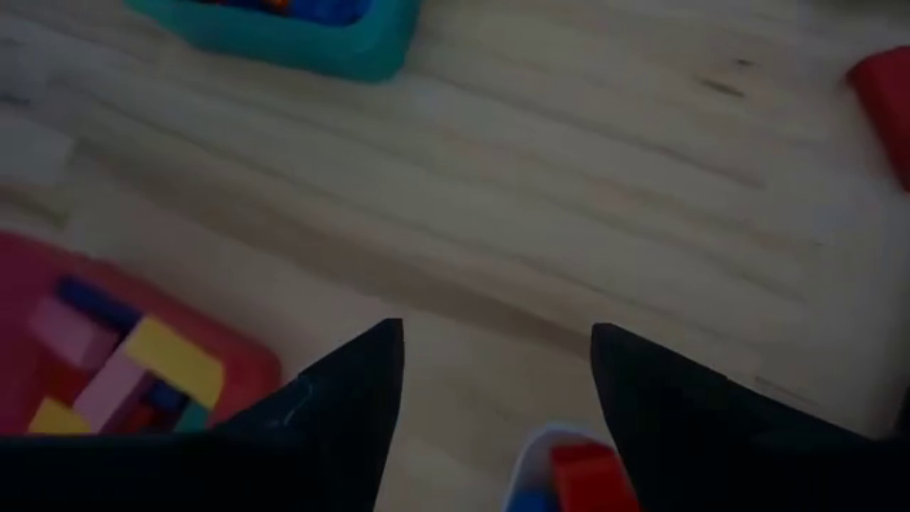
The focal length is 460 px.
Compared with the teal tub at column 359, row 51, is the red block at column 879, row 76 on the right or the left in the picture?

right

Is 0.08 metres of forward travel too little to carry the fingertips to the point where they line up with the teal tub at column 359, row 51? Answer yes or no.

Yes.

